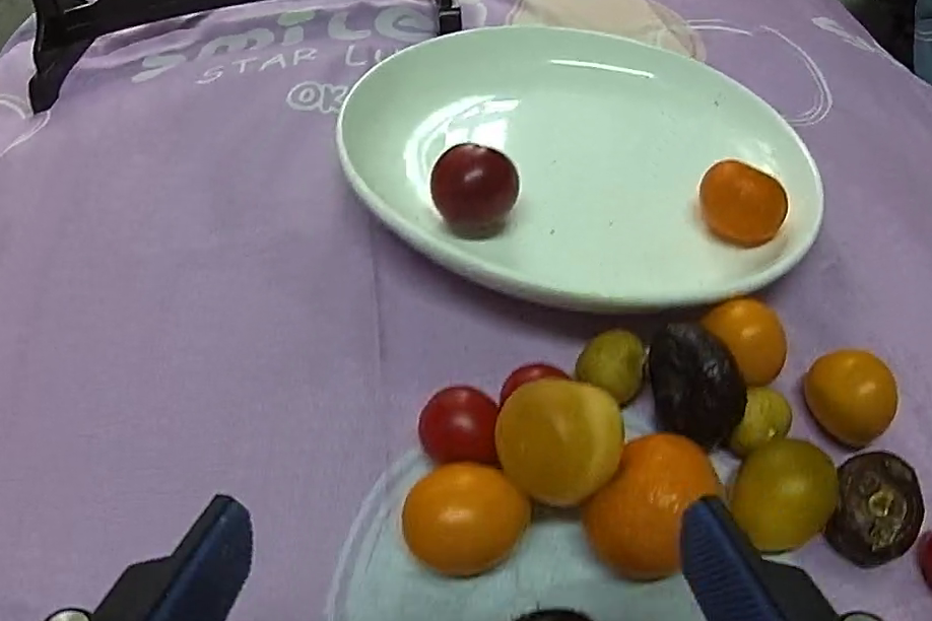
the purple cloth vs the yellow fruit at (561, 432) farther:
the purple cloth
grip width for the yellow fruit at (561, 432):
0.037 m
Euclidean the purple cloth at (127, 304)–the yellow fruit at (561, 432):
0.207 m
